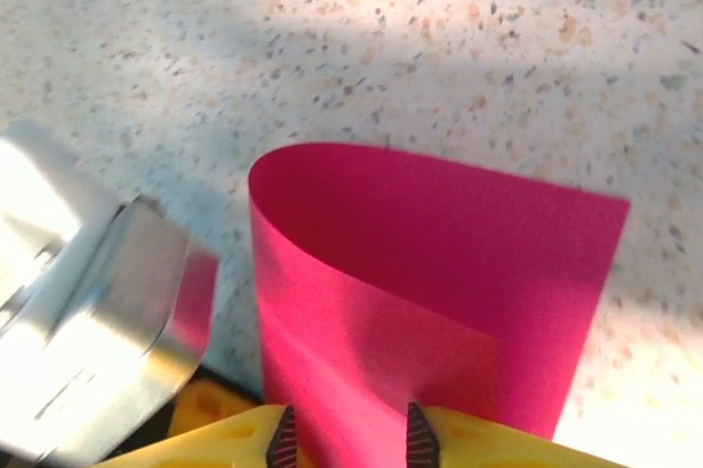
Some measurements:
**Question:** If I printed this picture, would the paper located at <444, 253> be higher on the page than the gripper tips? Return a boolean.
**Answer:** True

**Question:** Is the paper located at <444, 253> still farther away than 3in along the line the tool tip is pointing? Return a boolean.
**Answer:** False

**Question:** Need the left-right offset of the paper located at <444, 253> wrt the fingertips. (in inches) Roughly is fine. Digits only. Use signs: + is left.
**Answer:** -1

